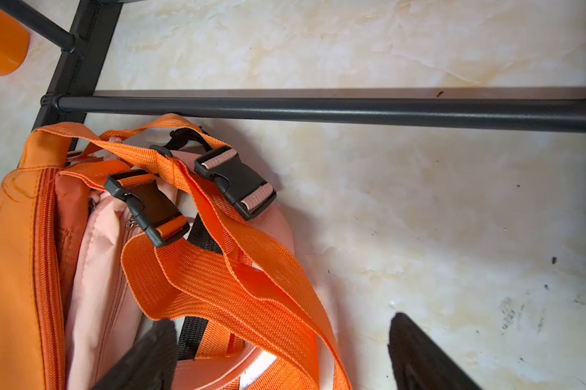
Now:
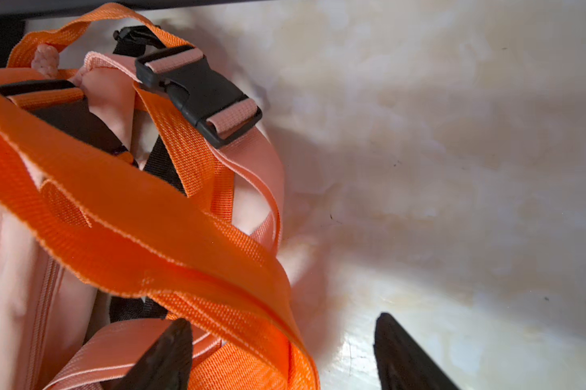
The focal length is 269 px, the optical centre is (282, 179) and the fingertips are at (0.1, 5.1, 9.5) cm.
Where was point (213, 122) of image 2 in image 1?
[245, 202]
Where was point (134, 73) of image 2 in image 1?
[192, 167]
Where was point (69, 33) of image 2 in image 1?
[137, 131]
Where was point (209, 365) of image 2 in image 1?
out of view
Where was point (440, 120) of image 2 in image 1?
[401, 204]
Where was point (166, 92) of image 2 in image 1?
[213, 181]
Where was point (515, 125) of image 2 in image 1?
[448, 210]
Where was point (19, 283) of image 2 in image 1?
[95, 319]
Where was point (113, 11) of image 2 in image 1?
[176, 122]
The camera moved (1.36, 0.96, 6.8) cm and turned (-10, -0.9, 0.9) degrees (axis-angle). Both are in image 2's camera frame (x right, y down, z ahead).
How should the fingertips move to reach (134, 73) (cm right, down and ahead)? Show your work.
Match in image 1: (192, 167)
Lens distortion: small
Corrected for the turn = (192, 167) rotated by (10, 0.9, -0.9) degrees = (194, 121)
Shift in x = 194 − 134 = 60 px
Pixels from centre = 194 − 282 = -88 px
Depth = (focal length × move right − pixels from centre × move ahead) / shift = (269 × 1.36 − (-88) × 6.8) / 60 = (365.84 − (-598.4)) / 60 = 964.24 / 60 = 16.1 cm
Right of the camera ≈ -8.8 cm
Down from the camera ≈ -5.9 cm
From the fingertips = (right, down, depth) − fingertips = (-8.8, -5.9, 16.1) − (0.1, 5.1, 9.5) = (-8.9, -11.0, 6.6) cm
Between the fingers? no
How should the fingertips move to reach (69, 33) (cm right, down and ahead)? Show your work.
Match in image 1: (137, 131)
Lens distortion: small
Corrected for the turn = (137, 131) rotated by (10, 0.9, -0.9) degrees = (135, 84)
Shift in x = 135 − 69 = 66 px
Pixels from centre = 135 − 282 = -147 px
Depth = (focal length × move right − pixels from centre × move ahead) / shift = (269 × 1.36 − (-147) × 6.8) / 66 = (365.84 − (-999.6)) / 66 = 1365.44 / 66 = 20.7 cm
Right of the camera ≈ -16.3 cm
Down from the camera ≈ -10.4 cm
From the fingertips = (right, down, depth) − fingertips = (-16.3, -10.4, 20.7) − (0.1, 5.1, 9.5) = (-16.4, -15.5, 11.2) cm
Between the fingers? no
